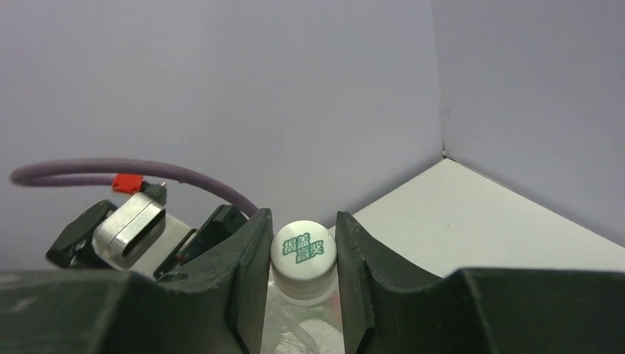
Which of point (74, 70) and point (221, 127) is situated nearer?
point (74, 70)

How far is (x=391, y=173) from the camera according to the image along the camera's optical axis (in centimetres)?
86.9

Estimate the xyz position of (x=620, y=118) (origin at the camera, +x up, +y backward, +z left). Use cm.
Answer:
(9.2, -49.8, -48.8)

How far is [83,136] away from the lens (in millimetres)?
518

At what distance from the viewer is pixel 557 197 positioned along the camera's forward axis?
66.6 centimetres

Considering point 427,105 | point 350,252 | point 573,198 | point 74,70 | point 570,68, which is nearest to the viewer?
point 350,252

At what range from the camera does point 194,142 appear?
60.2 centimetres

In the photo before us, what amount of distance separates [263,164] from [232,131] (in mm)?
101

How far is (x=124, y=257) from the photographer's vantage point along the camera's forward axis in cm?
21.6

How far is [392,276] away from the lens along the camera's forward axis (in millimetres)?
74

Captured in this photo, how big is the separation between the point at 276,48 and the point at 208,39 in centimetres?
12.2

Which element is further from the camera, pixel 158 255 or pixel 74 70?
pixel 74 70

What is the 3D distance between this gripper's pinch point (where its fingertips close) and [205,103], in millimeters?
492

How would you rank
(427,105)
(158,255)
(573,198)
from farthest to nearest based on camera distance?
(427,105) → (573,198) → (158,255)

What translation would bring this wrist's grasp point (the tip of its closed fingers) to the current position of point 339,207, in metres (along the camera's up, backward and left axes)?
(-0.063, -0.691, -0.080)

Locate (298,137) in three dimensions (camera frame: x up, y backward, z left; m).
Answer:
(0.085, -0.695, 0.024)

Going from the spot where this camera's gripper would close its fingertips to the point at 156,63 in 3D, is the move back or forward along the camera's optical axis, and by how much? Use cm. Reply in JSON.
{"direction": "forward", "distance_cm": 37.0}

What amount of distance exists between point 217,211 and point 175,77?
358mm

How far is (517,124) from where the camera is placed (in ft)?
2.175

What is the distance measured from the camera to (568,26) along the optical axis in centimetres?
49.5

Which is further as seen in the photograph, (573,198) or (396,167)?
(396,167)

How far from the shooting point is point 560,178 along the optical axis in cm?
63.9

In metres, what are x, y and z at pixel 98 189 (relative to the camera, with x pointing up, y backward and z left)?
(-0.024, -0.562, 0.375)

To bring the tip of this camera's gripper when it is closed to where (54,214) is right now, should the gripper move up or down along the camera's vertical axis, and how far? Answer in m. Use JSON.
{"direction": "down", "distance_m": 0.047}

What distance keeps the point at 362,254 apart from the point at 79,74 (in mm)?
562

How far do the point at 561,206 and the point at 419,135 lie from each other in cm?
34.8

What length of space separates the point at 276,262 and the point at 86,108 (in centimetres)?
52.3
